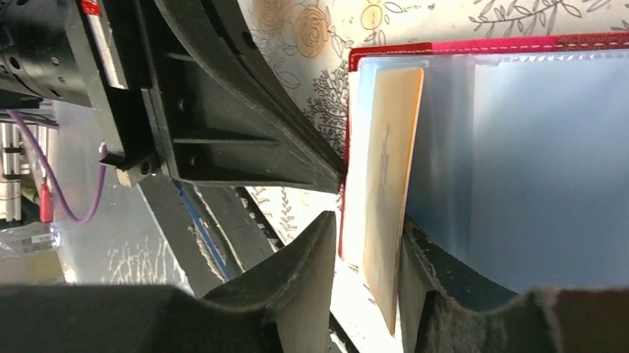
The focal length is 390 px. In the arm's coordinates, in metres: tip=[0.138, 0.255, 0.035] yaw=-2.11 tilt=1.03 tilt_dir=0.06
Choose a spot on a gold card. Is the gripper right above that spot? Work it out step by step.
Gold card: at (401, 81)
Where the gripper would land: (383, 215)
Gap right in the image ≈ 0.009 m
Gap up in the image ≈ 0.052 m
Image right, in the arm's axes = (cos(yaw), sin(yaw)) = (cos(-2.11), sin(-2.11)) = (-0.513, -0.858)
Image up, in the arm's axes = (-sin(yaw), cos(yaw)) = (0.858, -0.513)
Move = gap right × image right + gap up × image up = 0.009 × (-0.513, -0.858) + 0.052 × (0.858, -0.513) = (0.040, -0.034) m
Goal = tip + move = (0.138, 0.255) + (0.040, -0.034) = (0.178, 0.221) m
Length of the move = √(0.040² + (-0.034)²) = 0.052 m
Lined up (within 0.02 m)? 0.052 ≥ 0.02, so no
